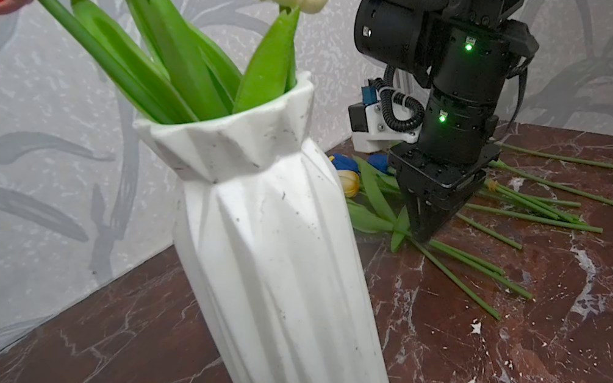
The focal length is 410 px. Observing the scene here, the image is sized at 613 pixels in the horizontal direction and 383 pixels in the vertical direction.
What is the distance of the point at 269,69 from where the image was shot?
15.7 centimetres

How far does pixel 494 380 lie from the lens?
0.964 ft

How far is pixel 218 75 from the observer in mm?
179

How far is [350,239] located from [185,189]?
0.075 m

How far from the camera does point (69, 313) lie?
0.521 m

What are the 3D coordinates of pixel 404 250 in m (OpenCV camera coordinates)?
(0.112, 0.061, 0.449)

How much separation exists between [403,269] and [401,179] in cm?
11.3

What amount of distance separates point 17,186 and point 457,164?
0.473 meters

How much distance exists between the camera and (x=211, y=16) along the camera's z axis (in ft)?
1.990

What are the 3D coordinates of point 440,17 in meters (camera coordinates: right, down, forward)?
(0.102, -0.123, 0.292)

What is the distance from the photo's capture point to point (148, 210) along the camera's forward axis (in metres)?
0.608

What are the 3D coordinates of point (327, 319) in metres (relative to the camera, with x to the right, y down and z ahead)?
(0.012, 0.055, 0.194)

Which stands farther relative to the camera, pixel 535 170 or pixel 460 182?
pixel 535 170

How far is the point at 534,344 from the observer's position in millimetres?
307

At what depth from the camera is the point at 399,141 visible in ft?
1.238

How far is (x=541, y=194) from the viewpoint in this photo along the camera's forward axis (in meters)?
0.462

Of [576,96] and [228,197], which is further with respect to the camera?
[576,96]

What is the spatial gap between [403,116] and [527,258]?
0.186 m

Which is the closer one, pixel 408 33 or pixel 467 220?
pixel 408 33

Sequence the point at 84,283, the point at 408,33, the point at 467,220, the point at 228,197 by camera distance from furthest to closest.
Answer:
the point at 84,283, the point at 467,220, the point at 408,33, the point at 228,197

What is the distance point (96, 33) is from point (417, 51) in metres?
0.225

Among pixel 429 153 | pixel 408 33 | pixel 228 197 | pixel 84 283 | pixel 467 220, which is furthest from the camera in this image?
pixel 84 283

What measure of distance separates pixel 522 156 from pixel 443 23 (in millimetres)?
333
